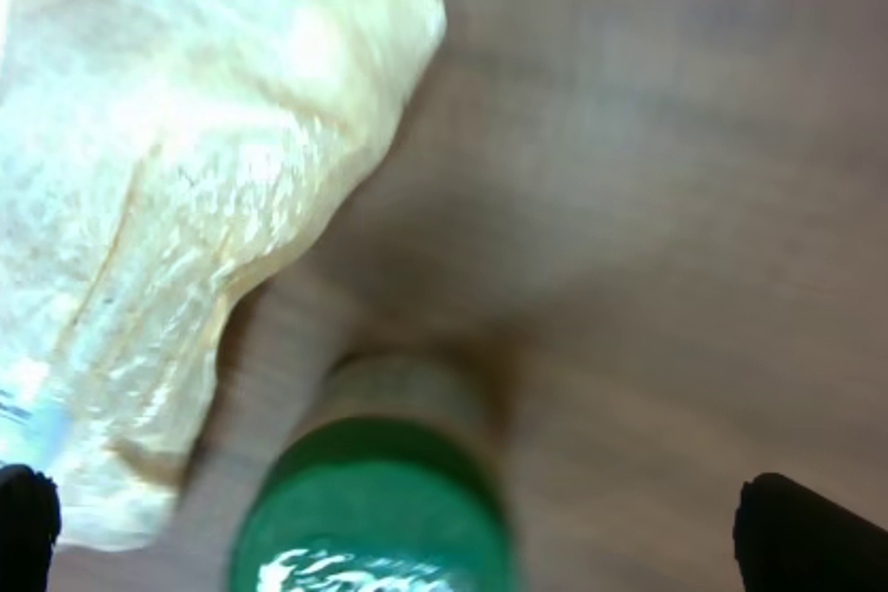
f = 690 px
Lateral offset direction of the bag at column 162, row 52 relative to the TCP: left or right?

left

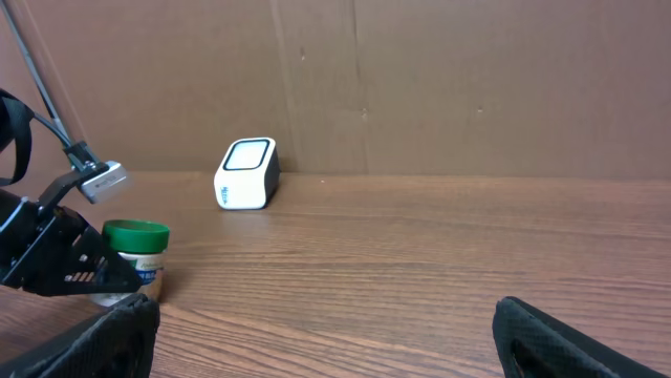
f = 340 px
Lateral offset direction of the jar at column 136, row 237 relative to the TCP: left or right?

left

